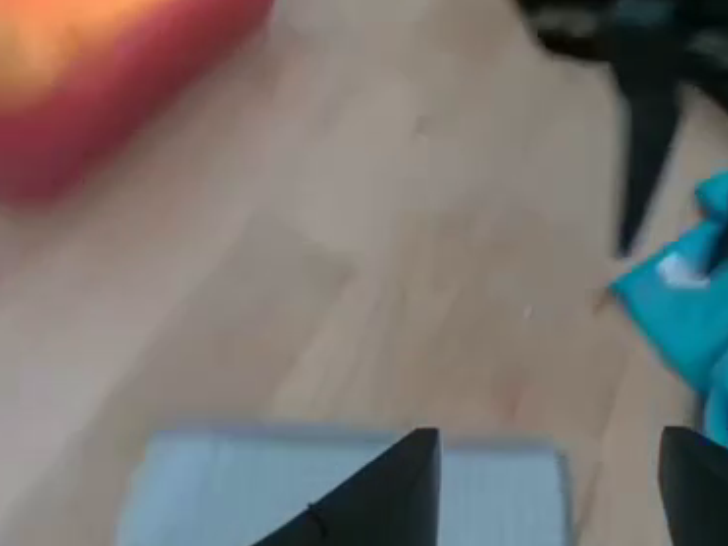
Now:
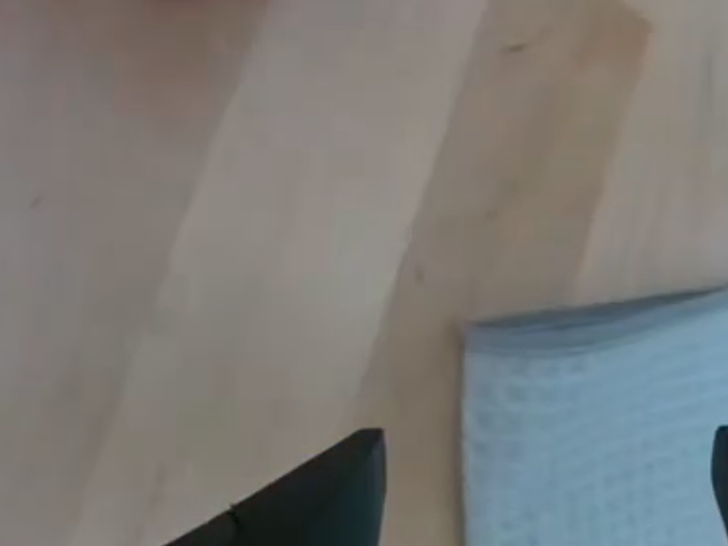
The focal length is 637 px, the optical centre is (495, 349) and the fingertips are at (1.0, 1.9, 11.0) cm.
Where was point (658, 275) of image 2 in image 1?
[345, 415]
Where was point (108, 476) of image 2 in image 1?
out of view
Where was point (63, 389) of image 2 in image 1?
out of view
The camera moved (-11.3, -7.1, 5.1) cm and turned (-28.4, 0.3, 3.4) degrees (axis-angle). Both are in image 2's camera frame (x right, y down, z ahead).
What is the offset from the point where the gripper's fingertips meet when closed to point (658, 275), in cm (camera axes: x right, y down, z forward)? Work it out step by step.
Same point in image 1: (345, 415)
Lens distortion: small
Corrected for the turn = (345, 415) rotated by (28.4, -0.3, -3.4) degrees = (325, 96)
Parallax in x = 325 - 658 = -333 px
Pixels from centre = 325 - 495 = -170 px
Depth = (focal length * move right - pixels from centre * move ahead) / parallax = (637 * (-11.3) - (-170) * 5.1) / (-333) = (-7198.1 - (-867)) / (-333) = -6331.1 / (-333) = 19.0 cm
Right of the camera = (x - centre x) * depth / focal length = (658 - 495) * 19.0 / 637 = 4.9 cm
Down from the camera = (y - centre y) * depth / focal length = (275 - 349) * 19.0 / 637 = -2.2 cm
From the fingertips = (right, down, depth) - fingertips = (4.9, -2.2, 19.0) - (1.0, 1.9, 11.0) = (3.9, -4.1, 8.0) cm
If I closed now, would that point be between the fingertips? no
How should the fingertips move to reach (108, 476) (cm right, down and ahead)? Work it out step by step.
Same point in image 1: out of view, so can't triangulate
Depth ≈ 12.9 cm
Right of the camera = (x - centre x) * depth / focal length = (108 - 495) * 12.9 / 637 = -7.8 cm
Down from the camera = (y - centre y) * depth / focal length = (476 - 349) * 12.9 / 637 = 2.6 cm
From the fingertips = (right, down, depth) - fingertips = (-7.8, 2.6, 12.9) - (1.0, 1.9, 11.0) = (-8.8, 0.7, 1.9) cm
If I closed now, would that point be between the fingertips? no
